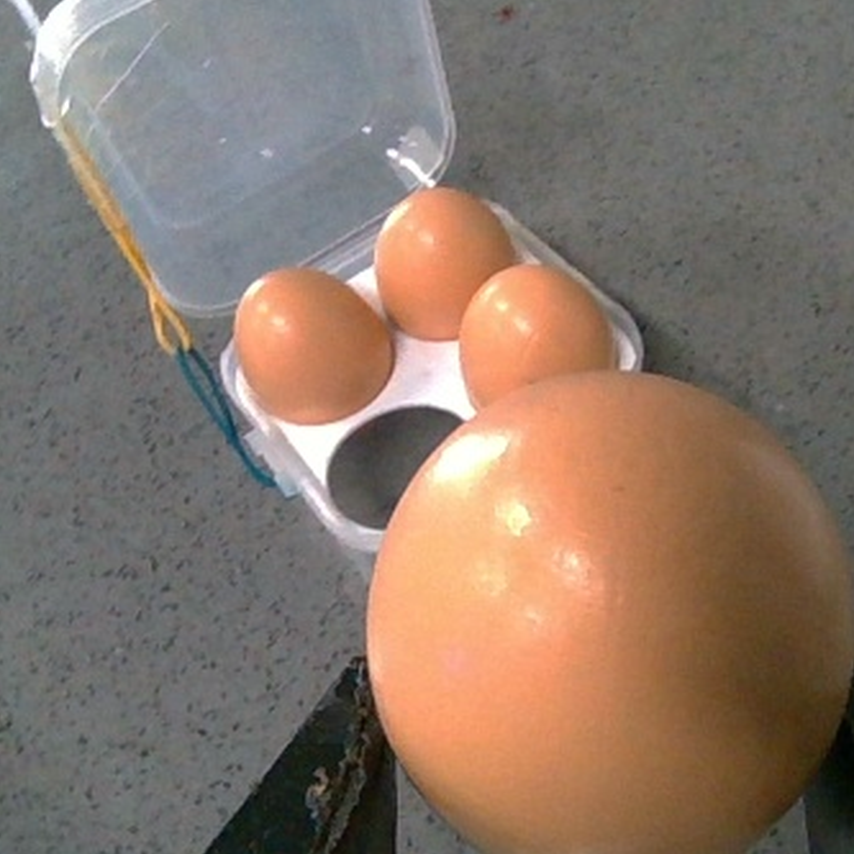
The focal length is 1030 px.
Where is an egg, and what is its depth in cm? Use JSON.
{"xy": [611, 619], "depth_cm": 7.1}
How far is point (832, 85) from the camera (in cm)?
37.6
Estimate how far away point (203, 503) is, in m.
0.316
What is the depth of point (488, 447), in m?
0.080
